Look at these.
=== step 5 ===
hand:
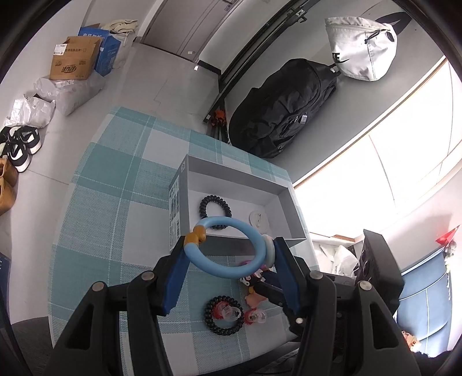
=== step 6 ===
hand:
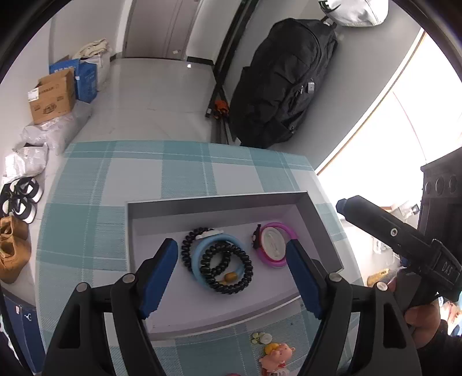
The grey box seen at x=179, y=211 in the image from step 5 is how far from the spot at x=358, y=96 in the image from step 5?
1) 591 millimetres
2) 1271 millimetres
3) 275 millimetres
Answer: 1
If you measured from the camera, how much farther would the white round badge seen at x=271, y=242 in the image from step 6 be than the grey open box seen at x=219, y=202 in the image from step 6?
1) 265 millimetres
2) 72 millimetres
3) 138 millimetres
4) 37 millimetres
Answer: 4
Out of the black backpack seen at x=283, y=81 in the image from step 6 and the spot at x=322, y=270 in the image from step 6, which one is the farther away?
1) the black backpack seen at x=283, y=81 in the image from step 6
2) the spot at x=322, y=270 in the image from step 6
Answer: 1
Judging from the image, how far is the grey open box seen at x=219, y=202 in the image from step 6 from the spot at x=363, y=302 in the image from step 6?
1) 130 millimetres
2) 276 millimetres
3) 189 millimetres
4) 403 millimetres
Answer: 1
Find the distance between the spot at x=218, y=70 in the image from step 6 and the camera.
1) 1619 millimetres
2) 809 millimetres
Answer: 1
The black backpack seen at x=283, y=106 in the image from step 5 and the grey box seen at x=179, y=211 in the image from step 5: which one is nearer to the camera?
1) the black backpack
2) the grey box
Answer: 2
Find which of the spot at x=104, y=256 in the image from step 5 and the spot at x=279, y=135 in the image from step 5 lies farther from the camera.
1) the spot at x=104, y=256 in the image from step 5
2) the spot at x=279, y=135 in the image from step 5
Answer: 2
